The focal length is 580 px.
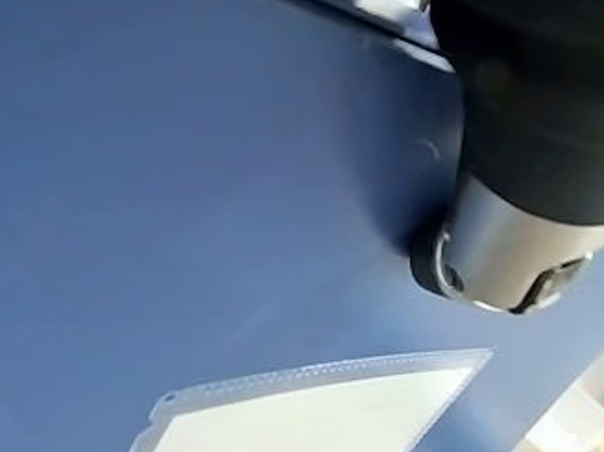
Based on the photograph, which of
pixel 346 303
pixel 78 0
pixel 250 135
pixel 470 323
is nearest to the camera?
pixel 78 0

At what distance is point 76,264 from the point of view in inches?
3.83

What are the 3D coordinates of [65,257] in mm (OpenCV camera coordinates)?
(-39, 5, 96)

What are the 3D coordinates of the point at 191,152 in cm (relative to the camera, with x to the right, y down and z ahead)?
(-1.8, -1.2, 9.4)

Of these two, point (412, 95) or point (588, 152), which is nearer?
point (588, 152)

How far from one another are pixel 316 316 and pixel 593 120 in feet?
0.231

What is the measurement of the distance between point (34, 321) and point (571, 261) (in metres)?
0.093

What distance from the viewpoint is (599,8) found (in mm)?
61

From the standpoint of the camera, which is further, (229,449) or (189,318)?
(229,449)

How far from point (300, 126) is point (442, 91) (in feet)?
0.087

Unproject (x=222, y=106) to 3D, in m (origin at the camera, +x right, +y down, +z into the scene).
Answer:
(-0.013, -0.019, 0.090)

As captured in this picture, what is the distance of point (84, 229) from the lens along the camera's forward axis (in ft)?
0.311

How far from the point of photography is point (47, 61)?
76mm

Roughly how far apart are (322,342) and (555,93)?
3.06 inches

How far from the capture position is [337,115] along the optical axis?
99 millimetres

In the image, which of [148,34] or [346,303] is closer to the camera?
[148,34]

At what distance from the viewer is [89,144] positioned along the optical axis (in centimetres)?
8.7

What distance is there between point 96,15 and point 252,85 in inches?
0.99

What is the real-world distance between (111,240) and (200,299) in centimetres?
2.2

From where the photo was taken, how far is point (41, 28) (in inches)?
2.88

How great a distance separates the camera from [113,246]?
99mm

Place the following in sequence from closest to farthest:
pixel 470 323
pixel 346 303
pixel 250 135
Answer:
pixel 250 135
pixel 346 303
pixel 470 323

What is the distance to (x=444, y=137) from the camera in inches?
4.30
